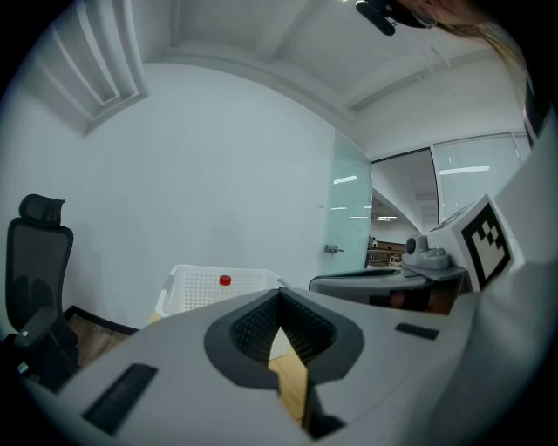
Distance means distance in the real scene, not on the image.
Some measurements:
- line length point (276, 179) to point (370, 189): 59.1 inches.
- line length point (298, 172) to point (278, 169): 8.4 inches.
- line length point (268, 180) to point (199, 215): 23.7 inches.
- point (199, 215) camera range: 32.7 inches.
- depth of point (268, 180): 41.8 inches.
